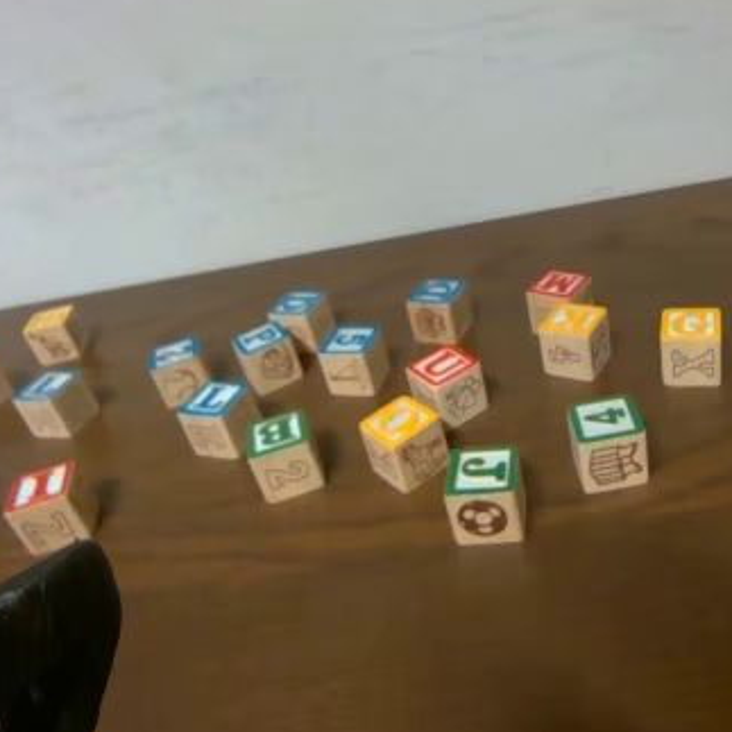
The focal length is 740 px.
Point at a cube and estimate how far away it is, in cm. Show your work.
Pixel: (606, 420)
Edge pixels: (602, 401), (616, 488)
Apparent size = √((616 − 602)² + (488 − 401)²) = 88 px
True size ≈ 4.0 cm
Depth = focal length × true size / apparent size = 740 × 4.0 / 88 = 33.6 cm
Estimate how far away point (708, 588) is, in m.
0.28
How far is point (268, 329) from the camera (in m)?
0.46
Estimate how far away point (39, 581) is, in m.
0.08
